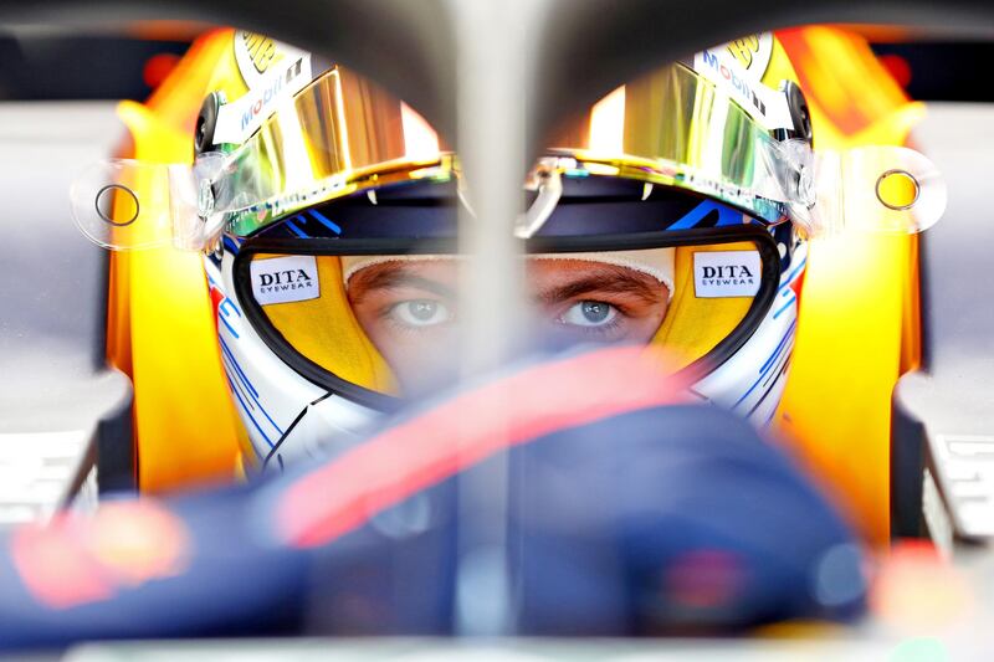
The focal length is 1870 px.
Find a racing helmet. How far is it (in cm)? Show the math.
Pixel: (582, 230)
Opposite edges: (204, 260), (795, 215)
Span in the image = √((795 - 204)² + (260 - 215)²) = 593 px
Actual span ≈ 25.5 cm
Depth = focal length · actual span / span in the image = 1870 · 25.5 / 593 = 80.4 cm
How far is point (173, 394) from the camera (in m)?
0.911
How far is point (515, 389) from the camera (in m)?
0.519
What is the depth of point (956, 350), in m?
0.847
